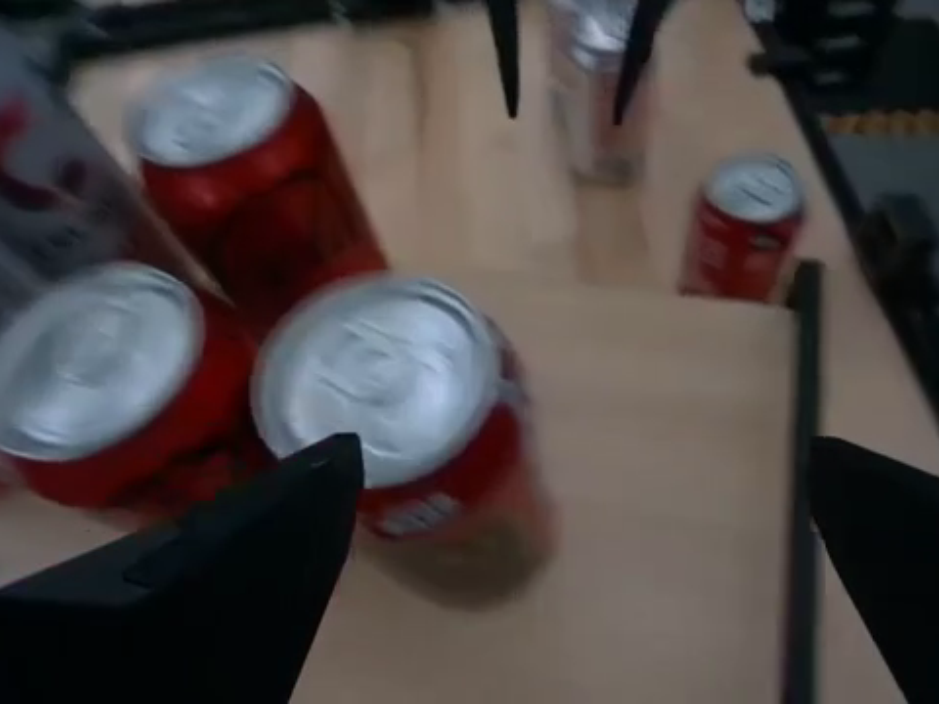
From the camera's viewpoint, on which side of the Coke can at (603, 143) is the red can at (251, 194) not located: left or right?
Answer:
right
If the picture were mirrored vertically, on which side of the red can at (251, 194) would the Coke can at (603, 143) show up, left or right?
Answer:
right
